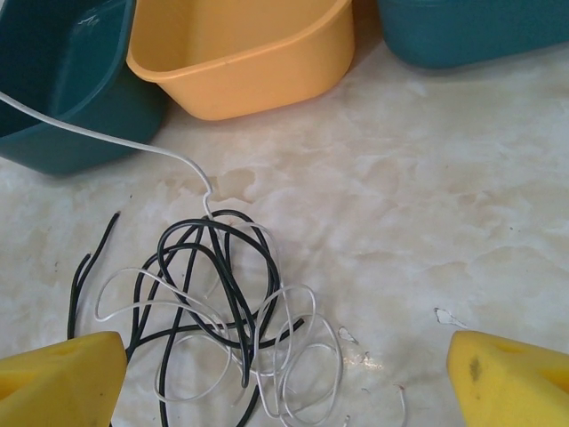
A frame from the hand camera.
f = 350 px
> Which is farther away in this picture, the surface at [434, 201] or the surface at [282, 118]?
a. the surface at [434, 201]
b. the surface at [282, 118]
b. the surface at [282, 118]
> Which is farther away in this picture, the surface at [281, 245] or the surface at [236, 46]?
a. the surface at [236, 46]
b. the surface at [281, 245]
a. the surface at [236, 46]
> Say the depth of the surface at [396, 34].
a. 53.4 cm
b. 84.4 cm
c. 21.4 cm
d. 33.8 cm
c. 21.4 cm
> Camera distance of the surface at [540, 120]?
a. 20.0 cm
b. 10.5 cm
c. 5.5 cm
a. 20.0 cm
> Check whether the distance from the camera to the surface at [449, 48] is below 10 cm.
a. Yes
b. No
b. No
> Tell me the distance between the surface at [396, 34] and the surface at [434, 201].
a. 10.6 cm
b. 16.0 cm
a. 10.6 cm
